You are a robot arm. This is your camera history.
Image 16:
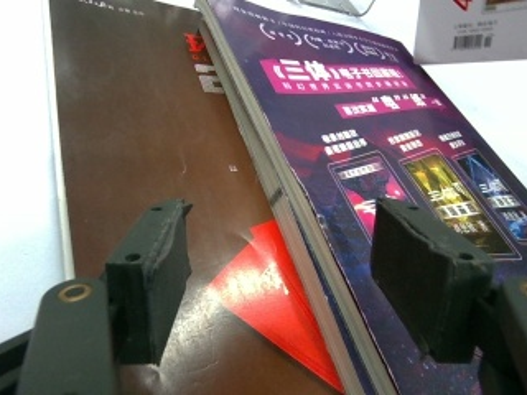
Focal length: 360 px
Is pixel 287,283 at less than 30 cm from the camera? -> Yes.
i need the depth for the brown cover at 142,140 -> 13.9 cm.
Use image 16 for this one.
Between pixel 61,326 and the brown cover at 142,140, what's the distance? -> 9.8 cm.
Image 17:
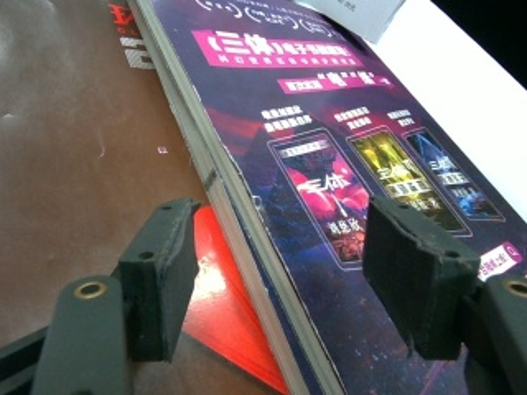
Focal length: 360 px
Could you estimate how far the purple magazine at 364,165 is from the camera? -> 15.9 cm.
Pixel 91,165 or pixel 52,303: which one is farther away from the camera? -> Pixel 91,165.
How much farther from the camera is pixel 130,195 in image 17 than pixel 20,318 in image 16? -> 2.6 cm.
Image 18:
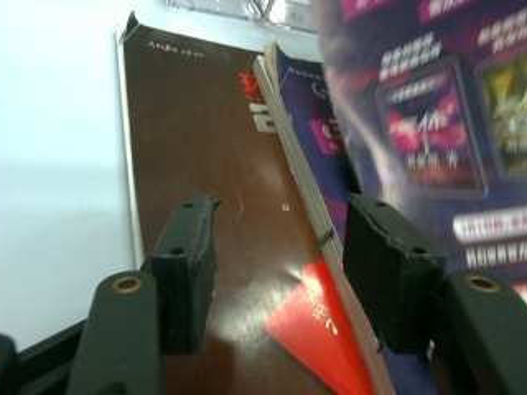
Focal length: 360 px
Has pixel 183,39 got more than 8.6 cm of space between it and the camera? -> Yes.
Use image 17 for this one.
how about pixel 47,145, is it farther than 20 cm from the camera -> No.
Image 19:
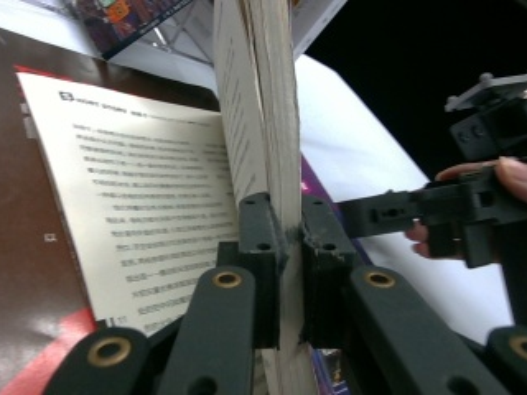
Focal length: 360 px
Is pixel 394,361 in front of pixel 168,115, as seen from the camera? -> Yes.
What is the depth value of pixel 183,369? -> 4.8 cm.
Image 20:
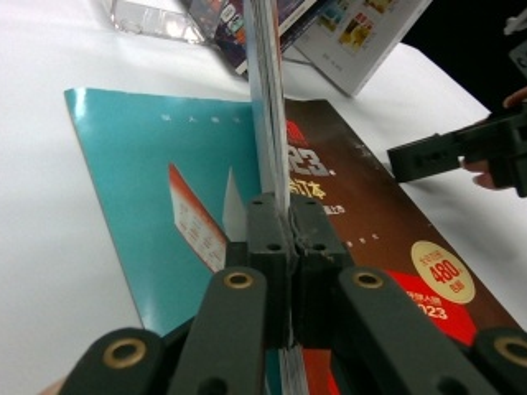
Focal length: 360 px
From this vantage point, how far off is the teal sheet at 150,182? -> 16.9 cm.
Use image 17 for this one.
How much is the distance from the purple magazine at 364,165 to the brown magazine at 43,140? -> 12.4 cm.
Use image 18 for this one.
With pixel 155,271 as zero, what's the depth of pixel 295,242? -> 7.6 cm.
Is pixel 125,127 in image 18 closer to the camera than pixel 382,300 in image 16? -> No.
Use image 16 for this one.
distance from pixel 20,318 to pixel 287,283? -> 8.0 cm.
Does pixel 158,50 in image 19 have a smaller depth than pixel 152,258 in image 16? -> No.
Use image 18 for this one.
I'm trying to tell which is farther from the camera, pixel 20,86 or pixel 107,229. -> Pixel 20,86.
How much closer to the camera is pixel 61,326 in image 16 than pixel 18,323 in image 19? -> 4.4 cm.
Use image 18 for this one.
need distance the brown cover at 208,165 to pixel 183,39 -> 9.1 cm.
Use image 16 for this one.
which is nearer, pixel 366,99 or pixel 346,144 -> Pixel 346,144.
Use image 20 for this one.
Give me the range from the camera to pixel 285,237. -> 9.1 cm.
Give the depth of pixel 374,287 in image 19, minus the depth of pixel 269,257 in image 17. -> -4.0 cm.
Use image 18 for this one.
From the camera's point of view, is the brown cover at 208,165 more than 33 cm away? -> No.
